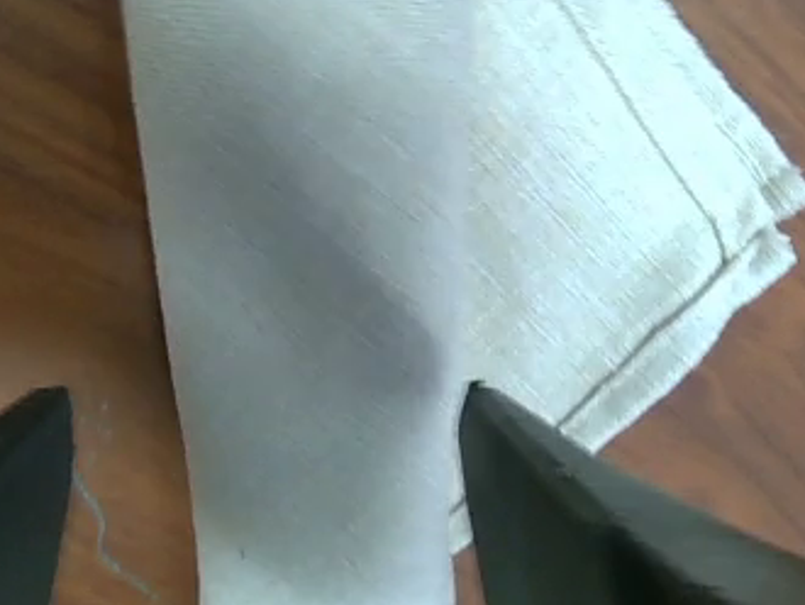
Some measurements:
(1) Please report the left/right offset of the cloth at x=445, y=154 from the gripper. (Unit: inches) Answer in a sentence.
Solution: Compared with the fingertips, the cloth sits off to the side by 1.1 inches right.
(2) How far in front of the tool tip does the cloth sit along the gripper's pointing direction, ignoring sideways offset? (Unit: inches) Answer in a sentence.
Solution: Ignoring sideways offset, the cloth is ahead of the fingertips along the tool axis by 1.3 inches.
